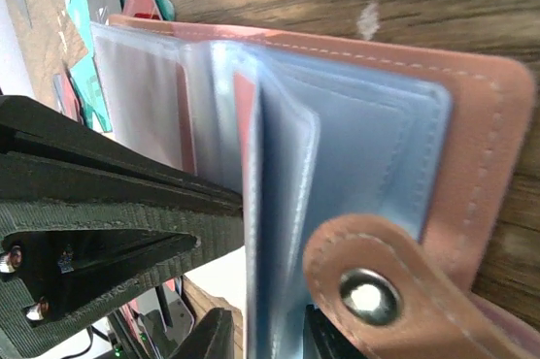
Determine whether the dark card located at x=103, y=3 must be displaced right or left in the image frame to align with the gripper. right
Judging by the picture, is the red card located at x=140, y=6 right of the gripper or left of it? left
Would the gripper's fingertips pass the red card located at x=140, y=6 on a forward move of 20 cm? yes
